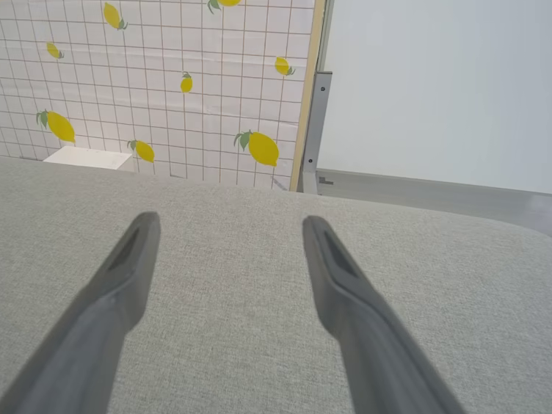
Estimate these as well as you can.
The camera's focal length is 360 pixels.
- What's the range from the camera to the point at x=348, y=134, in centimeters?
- 103.6cm
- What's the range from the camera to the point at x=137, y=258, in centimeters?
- 8.9cm
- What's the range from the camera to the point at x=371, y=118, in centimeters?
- 100.6cm
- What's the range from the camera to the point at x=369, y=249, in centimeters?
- 37.2cm
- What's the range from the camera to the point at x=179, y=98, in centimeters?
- 88.4cm
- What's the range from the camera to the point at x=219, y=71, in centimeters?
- 84.1cm
